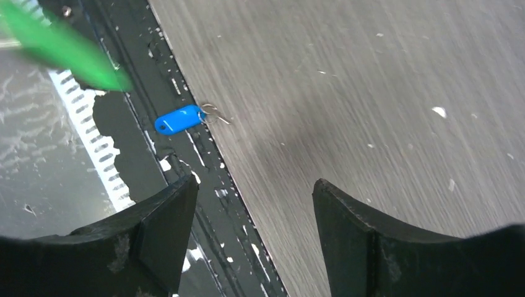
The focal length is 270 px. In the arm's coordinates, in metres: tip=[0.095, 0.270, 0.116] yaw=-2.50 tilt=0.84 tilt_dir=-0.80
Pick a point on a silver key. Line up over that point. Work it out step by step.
Silver key: pixel (208, 108)
Going straight down, the gripper lands at: (271, 166)
Offset right in the image ≈ -0.058 m
Offset up in the image ≈ 0.054 m
Image right, in the arm's axes = (cos(yaw), sin(yaw)) = (cos(-2.50), sin(-2.50)) = (-0.801, -0.598)
Image up, in the arm's axes = (-sin(yaw), cos(yaw)) = (0.598, -0.801)
Move = offset right × image right + offset up × image up = -0.058 × (-0.801, -0.598) + 0.054 × (0.598, -0.801) = (0.079, -0.009) m
Goal = tip + move = (0.095, 0.270) + (0.079, -0.009) = (0.174, 0.261) m
Distance to move = √(0.079² + (-0.009)²) = 0.080 m
Lined up before moving (within 0.02 m)? 0.080 ≥ 0.02, so no
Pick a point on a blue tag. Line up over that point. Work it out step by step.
Blue tag: pixel (181, 119)
Going straight down, the gripper lands at: (271, 166)
Offset right in the image ≈ -0.082 m
Offset up in the image ≈ 0.044 m
Image right, in the arm's axes = (cos(yaw), sin(yaw)) = (cos(-2.50), sin(-2.50)) = (-0.801, -0.598)
Image up, in the arm's axes = (-sin(yaw), cos(yaw)) = (0.598, -0.801)
Move = offset right × image right + offset up × image up = -0.082 × (-0.801, -0.598) + 0.044 × (0.598, -0.801) = (0.092, 0.014) m
Goal = tip + move = (0.095, 0.270) + (0.092, 0.014) = (0.187, 0.284) m
Distance to move = √(0.092² + 0.014²) = 0.093 m
Lined up before moving (within 0.02 m)? 0.093 ≥ 0.02, so no
